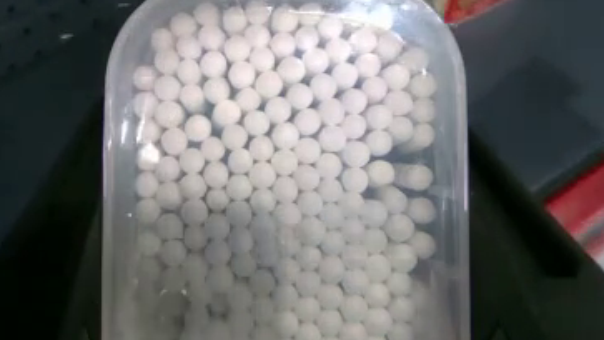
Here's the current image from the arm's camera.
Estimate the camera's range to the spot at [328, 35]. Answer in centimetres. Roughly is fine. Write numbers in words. Eleven centimetres
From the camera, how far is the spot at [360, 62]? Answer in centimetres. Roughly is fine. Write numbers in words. Eleven centimetres
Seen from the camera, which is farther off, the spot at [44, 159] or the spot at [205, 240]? The spot at [44, 159]
